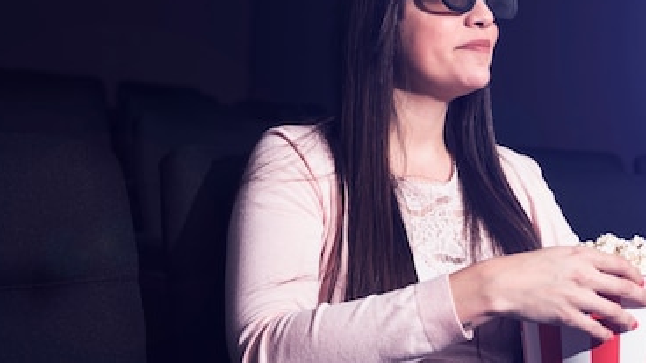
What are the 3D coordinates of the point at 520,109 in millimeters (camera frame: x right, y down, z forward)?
(953, -347, 4803)

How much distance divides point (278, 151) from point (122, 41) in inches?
193

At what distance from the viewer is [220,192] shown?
4.88ft

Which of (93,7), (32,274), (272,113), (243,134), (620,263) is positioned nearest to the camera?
(620,263)

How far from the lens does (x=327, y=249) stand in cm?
140

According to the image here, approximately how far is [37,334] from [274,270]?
0.97ft

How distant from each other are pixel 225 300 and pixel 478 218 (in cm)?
41

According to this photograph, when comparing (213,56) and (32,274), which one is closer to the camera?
(32,274)

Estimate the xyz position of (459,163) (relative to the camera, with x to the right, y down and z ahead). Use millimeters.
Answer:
(220, -28, 1617)

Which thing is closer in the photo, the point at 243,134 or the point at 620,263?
the point at 620,263

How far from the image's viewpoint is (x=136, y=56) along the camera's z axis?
6175 millimetres

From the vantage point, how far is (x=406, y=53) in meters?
1.55

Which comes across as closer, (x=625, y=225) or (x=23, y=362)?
(x=23, y=362)

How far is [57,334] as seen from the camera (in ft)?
4.12

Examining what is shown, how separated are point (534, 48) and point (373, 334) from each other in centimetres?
385

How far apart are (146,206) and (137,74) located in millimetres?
3918

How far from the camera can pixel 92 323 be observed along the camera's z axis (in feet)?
4.19

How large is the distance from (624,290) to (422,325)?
225mm

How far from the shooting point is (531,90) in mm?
4791

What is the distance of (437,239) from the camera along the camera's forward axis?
4.78 feet

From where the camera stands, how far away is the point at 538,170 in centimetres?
173

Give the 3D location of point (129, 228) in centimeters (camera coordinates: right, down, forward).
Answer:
(-26, 6, 135)

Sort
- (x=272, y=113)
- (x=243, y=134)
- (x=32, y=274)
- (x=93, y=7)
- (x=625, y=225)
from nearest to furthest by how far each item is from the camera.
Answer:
(x=32, y=274) < (x=625, y=225) < (x=243, y=134) < (x=272, y=113) < (x=93, y=7)
